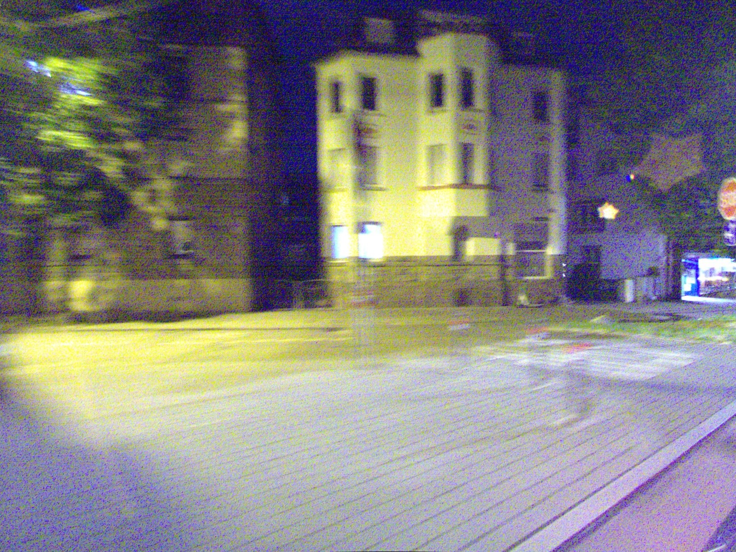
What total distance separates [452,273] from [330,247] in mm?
5386

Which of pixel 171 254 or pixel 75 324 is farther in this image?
pixel 171 254

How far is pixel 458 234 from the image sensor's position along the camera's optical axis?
19.6 meters

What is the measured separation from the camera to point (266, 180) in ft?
75.1

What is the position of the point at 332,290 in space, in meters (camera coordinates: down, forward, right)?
(0.58, 19.51, -1.49)

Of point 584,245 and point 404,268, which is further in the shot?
point 584,245

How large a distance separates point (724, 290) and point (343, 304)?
27619 mm

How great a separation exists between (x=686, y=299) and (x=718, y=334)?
54.4ft

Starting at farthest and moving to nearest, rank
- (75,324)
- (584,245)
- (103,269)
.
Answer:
(584,245), (103,269), (75,324)

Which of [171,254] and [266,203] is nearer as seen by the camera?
[171,254]

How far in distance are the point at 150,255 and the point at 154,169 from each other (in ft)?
10.9

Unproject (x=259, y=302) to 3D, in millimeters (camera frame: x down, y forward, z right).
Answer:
(1089, 20054, -4672)

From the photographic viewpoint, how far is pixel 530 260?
20.4 metres

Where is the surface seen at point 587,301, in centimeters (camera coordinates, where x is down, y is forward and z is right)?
(120, 2150, 1059)

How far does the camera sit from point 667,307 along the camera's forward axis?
19.6m

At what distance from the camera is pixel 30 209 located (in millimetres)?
15033

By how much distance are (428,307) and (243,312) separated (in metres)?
7.40

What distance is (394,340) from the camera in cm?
1124

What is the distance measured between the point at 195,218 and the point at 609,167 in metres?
23.3

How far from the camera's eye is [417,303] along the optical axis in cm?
1932

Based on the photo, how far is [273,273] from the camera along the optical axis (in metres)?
24.2

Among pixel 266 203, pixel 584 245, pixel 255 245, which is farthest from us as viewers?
pixel 584 245

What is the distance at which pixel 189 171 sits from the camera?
18859mm
